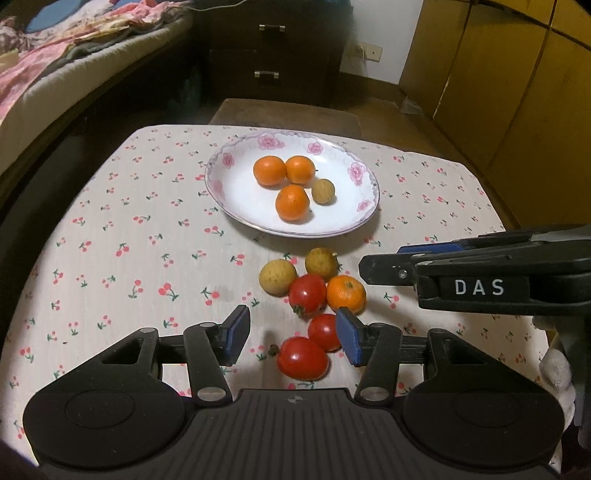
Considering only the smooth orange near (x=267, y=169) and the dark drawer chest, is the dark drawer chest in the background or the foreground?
the background
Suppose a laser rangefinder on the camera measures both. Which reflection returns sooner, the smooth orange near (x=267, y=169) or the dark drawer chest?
the smooth orange
